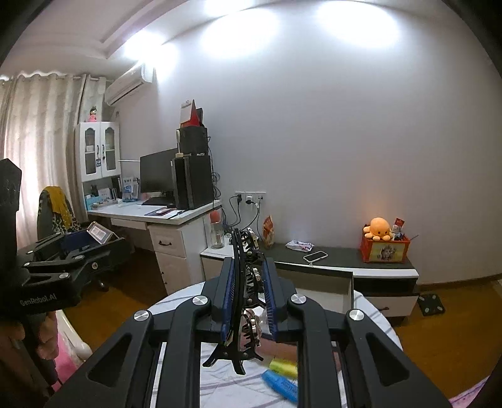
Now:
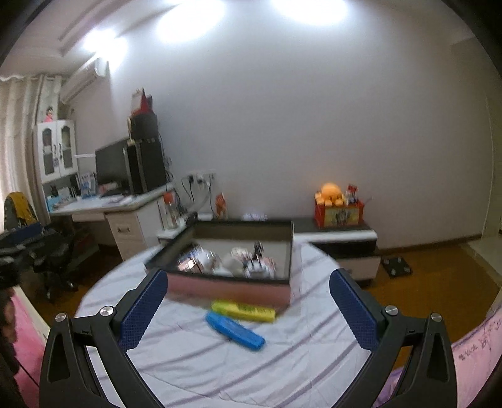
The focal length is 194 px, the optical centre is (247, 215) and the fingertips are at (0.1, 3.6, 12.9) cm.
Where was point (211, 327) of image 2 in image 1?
[267, 385]
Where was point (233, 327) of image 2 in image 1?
[291, 388]
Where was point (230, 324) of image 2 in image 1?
[287, 385]
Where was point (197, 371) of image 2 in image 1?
out of view
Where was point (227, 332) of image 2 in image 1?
[283, 392]
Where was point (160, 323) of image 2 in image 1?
[213, 376]
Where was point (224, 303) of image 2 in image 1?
[283, 363]
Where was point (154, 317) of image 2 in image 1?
[206, 368]
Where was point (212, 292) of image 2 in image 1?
[268, 348]
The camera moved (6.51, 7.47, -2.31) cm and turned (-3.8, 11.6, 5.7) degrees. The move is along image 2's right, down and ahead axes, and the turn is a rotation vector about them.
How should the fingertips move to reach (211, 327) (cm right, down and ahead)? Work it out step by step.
In image 1: (267, 385)
Lens distortion: too large to triangulate
Depth ≈ 25.6 cm
Right of the camera ≈ -5.4 cm
Down from the camera ≈ 17.0 cm
Offset = (right, down, depth) - fingertips = (-5.4, 17.0, 25.6) - (0.1, 3.6, 12.9) = (-5.5, 13.4, 12.7) cm
Between the fingers? no
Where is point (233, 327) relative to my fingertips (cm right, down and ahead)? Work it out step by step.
In image 1: (291, 388)
Lens distortion: too large to triangulate
Depth ≈ 24.0 cm
Right of the camera ≈ -1.9 cm
Down from the camera ≈ 15.8 cm
Offset = (right, down, depth) - fingertips = (-1.9, 15.8, 24.0) - (0.1, 3.6, 12.9) = (-2.0, 12.2, 11.1) cm
Between the fingers? no
